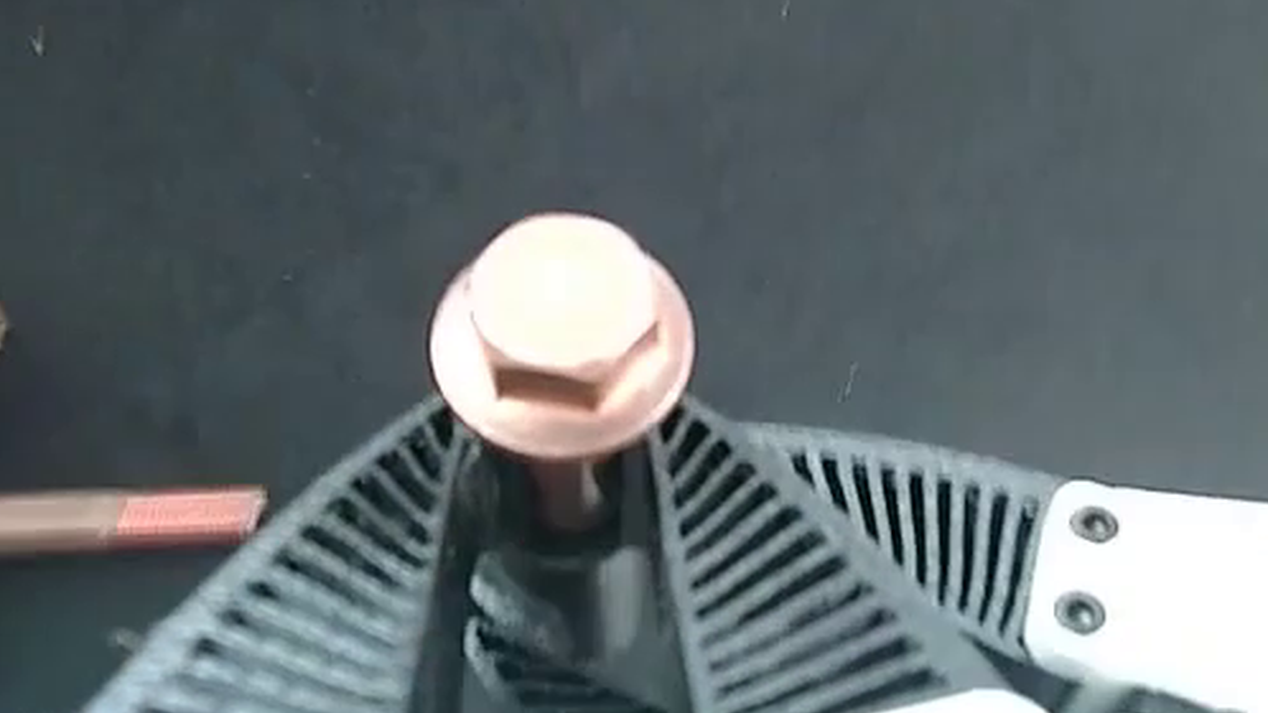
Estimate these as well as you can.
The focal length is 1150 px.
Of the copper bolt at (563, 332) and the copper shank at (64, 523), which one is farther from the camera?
the copper shank

